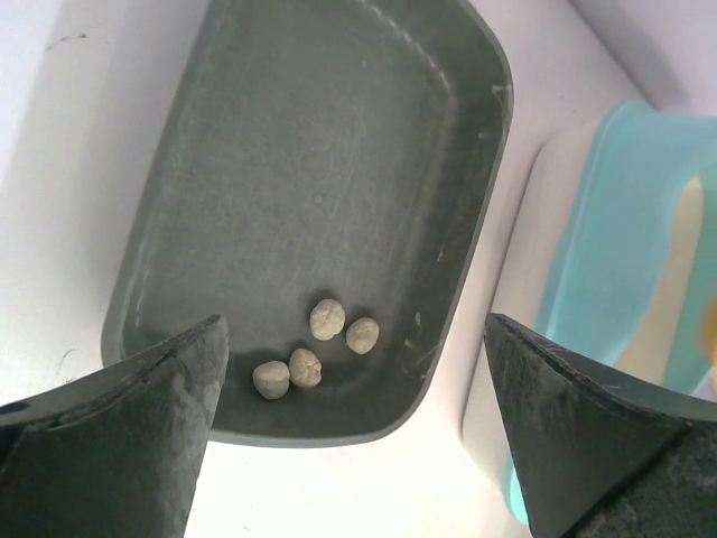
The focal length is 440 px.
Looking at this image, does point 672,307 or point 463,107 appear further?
point 672,307

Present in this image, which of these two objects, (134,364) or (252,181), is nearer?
(134,364)

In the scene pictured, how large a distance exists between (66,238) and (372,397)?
0.265 m

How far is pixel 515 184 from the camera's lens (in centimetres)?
49.8

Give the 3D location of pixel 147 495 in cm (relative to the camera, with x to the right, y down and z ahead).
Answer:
(-4.6, 4.9, 9.3)

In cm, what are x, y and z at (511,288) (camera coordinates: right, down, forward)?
(16.3, 2.0, 47.5)

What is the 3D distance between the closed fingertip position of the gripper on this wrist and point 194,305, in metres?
0.198

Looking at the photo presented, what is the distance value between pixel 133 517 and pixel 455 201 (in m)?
0.359

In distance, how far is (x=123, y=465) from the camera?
0.084 metres

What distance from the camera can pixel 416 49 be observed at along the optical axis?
0.366 metres

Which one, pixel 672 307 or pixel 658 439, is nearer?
pixel 658 439

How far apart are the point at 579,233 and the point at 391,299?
19.2 centimetres

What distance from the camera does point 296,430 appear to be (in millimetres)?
315

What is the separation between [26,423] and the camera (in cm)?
6.3

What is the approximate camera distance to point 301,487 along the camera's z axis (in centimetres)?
39.0

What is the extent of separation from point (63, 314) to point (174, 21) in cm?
19.8

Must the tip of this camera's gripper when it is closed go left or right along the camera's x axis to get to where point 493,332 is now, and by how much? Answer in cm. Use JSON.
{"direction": "right", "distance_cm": 4.5}

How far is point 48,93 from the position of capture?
0.811 ft

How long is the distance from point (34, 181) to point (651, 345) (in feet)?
2.381

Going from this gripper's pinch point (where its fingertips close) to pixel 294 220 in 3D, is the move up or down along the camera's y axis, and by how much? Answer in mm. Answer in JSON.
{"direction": "up", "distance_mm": 58}

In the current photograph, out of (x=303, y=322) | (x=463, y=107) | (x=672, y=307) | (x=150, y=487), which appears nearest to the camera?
(x=150, y=487)

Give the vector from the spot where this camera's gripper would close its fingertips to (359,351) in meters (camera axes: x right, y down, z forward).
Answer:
(0.000, 0.054, 0.237)

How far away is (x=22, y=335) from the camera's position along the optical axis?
257mm

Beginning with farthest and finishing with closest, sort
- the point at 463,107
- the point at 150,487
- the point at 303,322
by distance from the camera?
the point at 463,107
the point at 303,322
the point at 150,487

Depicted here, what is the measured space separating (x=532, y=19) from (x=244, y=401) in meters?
0.486

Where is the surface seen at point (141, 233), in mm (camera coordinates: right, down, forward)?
(-143, -23, 281)

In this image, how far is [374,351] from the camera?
40.4cm
